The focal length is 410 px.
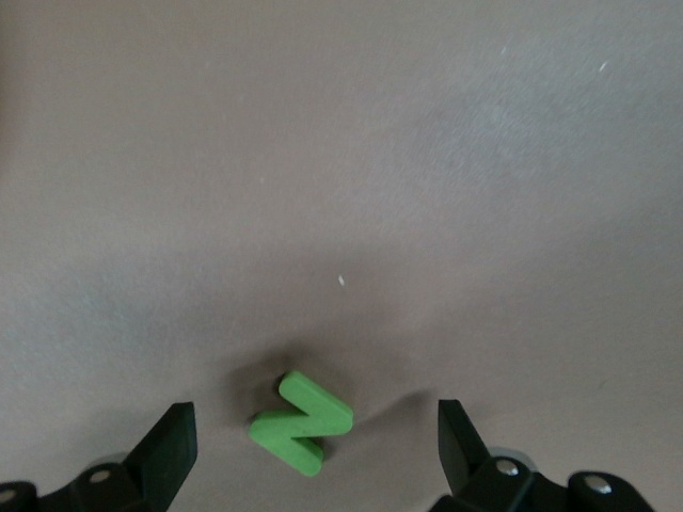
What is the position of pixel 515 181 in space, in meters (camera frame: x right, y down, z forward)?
(0.064, -0.028, 0.154)

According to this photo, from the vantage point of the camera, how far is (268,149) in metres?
0.155

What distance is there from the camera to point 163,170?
0.511ft

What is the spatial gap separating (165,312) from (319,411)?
70 millimetres

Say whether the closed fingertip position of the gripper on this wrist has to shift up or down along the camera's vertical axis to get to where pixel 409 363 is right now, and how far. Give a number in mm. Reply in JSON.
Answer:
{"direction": "up", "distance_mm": 19}

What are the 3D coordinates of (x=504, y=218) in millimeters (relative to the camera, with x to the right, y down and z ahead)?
(60, -15, 155)

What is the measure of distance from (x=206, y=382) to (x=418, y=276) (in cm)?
9.2

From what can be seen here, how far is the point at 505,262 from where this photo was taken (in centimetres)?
15.6

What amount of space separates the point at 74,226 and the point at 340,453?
136 mm

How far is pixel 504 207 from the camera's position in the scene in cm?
15.5

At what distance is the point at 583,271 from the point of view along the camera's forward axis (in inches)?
6.15

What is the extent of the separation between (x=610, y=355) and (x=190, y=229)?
0.554 ft

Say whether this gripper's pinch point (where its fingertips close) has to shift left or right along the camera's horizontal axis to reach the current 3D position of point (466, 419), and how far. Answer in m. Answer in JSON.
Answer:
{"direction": "right", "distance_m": 0.050}

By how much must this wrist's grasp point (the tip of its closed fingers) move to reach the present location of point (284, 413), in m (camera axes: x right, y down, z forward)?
(-0.012, 0.000, -0.006)

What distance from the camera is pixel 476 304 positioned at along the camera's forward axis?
0.157 metres

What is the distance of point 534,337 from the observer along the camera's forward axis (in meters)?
0.158

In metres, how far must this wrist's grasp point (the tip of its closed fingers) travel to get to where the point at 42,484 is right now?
0.114

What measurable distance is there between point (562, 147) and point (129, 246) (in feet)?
0.552

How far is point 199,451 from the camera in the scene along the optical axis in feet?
0.534

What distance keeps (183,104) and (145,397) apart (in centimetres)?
11.4

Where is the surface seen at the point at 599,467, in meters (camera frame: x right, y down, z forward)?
(0.101, 0.083, 0.161)

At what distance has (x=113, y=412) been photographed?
0.531 feet
